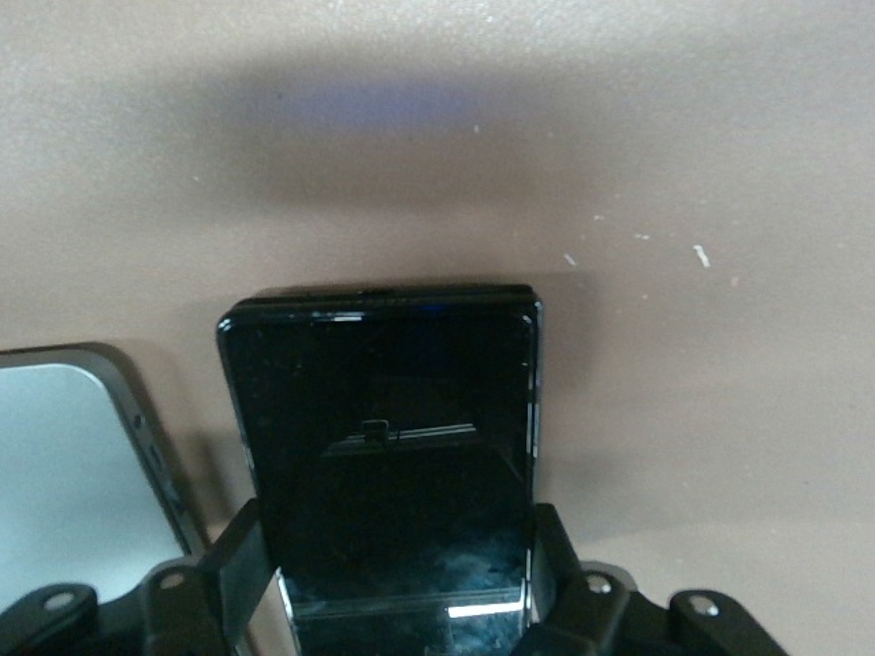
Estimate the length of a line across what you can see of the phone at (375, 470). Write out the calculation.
Physical span ≈ 7.0 cm
Edge pixels: (252, 470), (533, 470)
Apparent span = 533 − 252 = 281 px
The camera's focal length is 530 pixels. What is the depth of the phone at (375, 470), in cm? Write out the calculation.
Depth = focal length × physical span ÷ apparent span = 530 × 7.0 ÷ 281 = 13.2 cm
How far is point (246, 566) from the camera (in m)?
0.13
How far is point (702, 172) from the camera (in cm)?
11.3
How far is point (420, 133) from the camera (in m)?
0.11
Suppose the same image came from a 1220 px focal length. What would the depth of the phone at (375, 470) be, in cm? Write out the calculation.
Depth = focal length × physical span ÷ apparent span = 1220 × 7.0 ÷ 281 = 30.4 cm
